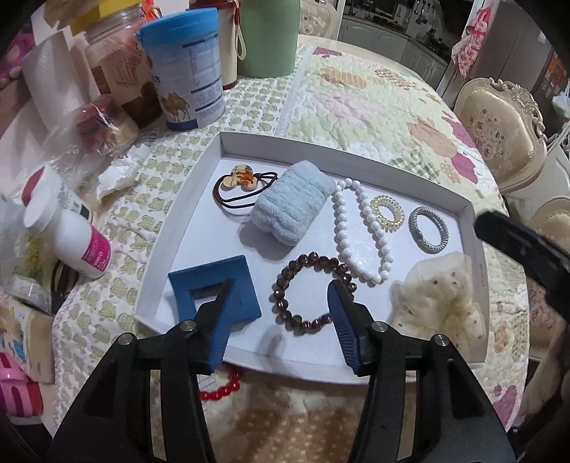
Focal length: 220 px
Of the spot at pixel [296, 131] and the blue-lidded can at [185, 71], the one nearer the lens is the blue-lidded can at [185, 71].
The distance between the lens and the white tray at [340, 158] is 22.9 cm.
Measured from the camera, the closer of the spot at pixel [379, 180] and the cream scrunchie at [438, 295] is the cream scrunchie at [438, 295].
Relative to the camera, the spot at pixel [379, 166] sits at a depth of 22.4 cm.
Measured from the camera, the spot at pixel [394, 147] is 28.8 cm away.
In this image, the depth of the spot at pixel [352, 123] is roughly 30.3 cm.
